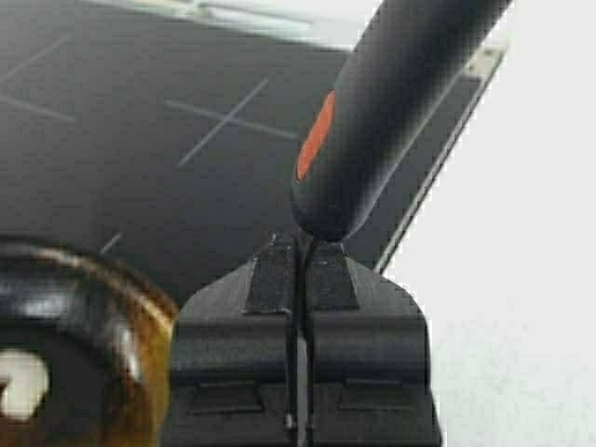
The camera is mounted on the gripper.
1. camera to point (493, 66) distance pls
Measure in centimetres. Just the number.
53.7
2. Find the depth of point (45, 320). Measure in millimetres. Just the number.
349
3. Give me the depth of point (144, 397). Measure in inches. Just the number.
12.4
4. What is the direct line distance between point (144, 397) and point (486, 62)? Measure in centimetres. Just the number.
40.4
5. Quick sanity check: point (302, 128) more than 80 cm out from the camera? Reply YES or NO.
NO
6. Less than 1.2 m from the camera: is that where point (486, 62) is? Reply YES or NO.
YES
